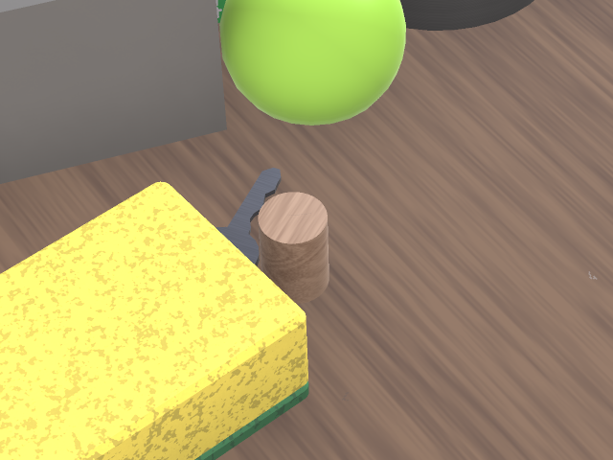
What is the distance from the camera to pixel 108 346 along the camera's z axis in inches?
19.97

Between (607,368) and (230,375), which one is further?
(607,368)

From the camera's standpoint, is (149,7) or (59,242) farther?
(149,7)

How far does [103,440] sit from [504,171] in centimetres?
18.8

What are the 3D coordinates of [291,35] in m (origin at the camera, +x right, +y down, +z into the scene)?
(-0.005, -0.064, 0.578)

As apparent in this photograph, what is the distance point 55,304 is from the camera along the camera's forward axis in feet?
1.700

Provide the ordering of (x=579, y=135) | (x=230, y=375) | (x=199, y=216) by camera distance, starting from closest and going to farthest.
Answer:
(x=230, y=375)
(x=199, y=216)
(x=579, y=135)

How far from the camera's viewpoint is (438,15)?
25.45 inches

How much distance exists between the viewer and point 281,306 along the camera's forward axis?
20.29 inches

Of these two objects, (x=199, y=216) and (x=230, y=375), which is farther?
(x=199, y=216)

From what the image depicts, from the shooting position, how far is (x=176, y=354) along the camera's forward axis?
1.656 ft

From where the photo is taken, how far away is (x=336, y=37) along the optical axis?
22.76 inches

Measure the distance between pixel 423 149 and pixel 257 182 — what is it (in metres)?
0.060

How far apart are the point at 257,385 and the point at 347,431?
1.38 inches

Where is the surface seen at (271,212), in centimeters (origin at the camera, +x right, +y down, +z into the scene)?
(-1.1, -0.6, 55.4)

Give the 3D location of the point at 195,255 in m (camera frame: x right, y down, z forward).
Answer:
(-0.033, 0.008, 0.529)

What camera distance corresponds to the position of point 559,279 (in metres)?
0.571

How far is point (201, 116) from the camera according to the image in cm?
61.2

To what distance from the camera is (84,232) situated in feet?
1.760

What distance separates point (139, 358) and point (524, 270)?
0.140 m

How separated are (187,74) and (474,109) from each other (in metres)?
0.105

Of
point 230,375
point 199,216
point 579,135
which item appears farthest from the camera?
point 579,135

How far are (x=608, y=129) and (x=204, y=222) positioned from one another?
16.1cm
